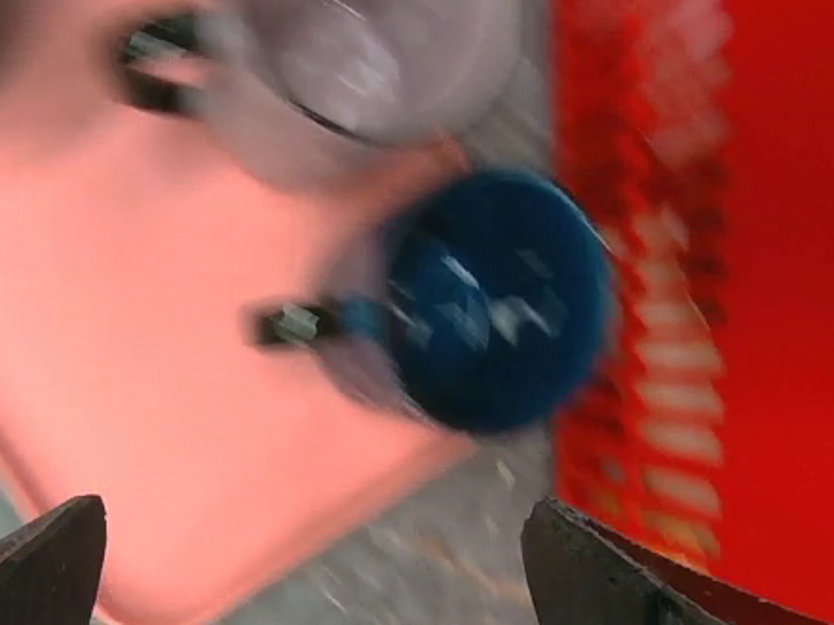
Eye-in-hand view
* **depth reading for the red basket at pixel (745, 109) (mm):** 224
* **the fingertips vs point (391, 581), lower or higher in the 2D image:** higher
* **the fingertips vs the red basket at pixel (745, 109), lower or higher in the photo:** lower
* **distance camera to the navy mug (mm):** 319
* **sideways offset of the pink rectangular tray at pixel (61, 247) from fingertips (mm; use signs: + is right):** -93
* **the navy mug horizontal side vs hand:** right
